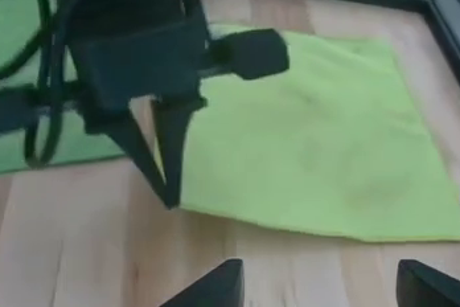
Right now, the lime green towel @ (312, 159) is 12.7 in from the gripper tips.
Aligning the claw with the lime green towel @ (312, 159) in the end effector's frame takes 0.8 in right and 2.2 in down.
